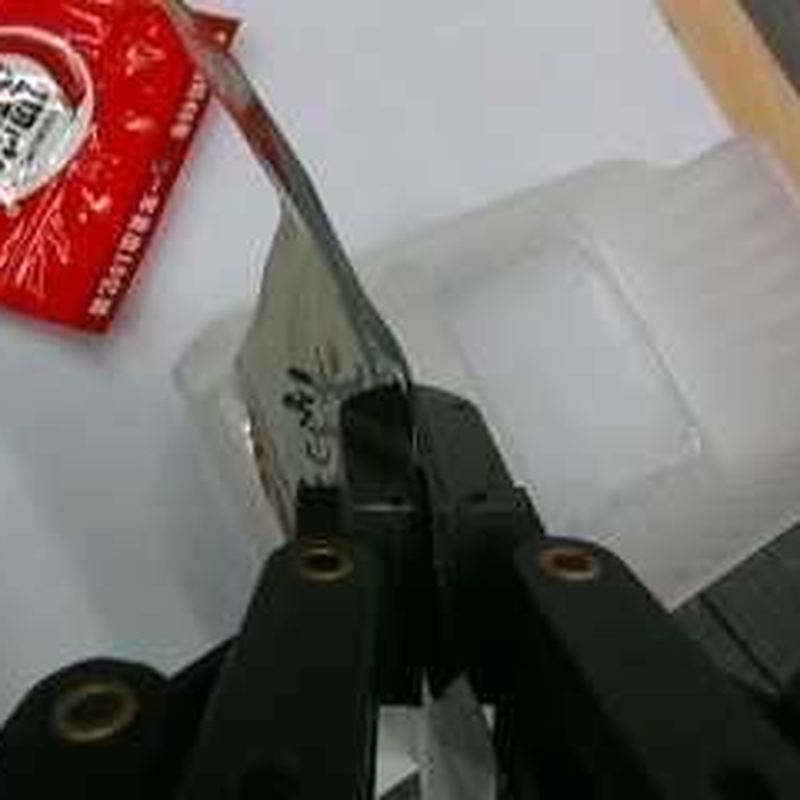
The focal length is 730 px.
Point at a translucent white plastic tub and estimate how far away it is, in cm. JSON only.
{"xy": [631, 308], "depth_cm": 34.3}
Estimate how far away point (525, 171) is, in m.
0.348
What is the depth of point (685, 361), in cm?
33.3
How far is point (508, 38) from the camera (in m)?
0.367
